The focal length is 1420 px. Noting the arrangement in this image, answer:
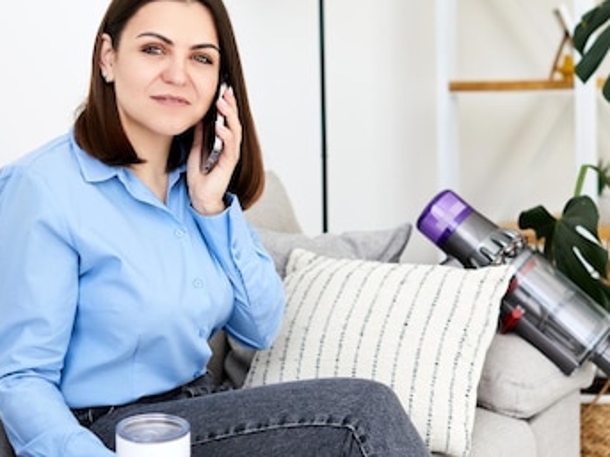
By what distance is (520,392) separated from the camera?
8.05 ft

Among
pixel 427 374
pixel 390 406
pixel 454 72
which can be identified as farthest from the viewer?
pixel 454 72

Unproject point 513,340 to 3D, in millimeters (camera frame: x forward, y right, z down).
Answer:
(2523, 369, 199)

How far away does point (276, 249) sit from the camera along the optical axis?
2684 millimetres

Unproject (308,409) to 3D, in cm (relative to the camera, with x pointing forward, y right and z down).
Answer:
(186, 0, 24)

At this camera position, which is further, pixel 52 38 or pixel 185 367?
pixel 52 38

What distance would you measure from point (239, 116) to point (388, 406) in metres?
0.58

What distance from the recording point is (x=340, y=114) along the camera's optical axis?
388 centimetres

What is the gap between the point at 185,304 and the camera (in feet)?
6.60

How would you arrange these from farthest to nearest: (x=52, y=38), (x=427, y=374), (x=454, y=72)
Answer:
(x=454, y=72)
(x=52, y=38)
(x=427, y=374)

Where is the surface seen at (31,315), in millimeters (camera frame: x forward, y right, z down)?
(1849, -356, 113)

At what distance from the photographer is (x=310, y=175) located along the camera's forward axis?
377cm

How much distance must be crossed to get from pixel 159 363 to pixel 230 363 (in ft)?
1.79

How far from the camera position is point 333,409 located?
185 cm

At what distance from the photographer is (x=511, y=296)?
254 cm

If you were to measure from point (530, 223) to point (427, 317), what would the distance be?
0.59 metres

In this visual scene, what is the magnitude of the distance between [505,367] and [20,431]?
96cm

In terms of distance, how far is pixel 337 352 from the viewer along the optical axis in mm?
2367

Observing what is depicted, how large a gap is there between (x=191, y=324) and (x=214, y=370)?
1.76ft

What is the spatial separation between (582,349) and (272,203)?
2.38 ft

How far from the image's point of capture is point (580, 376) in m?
2.59

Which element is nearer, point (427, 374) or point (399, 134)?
point (427, 374)

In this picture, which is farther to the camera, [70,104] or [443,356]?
[70,104]
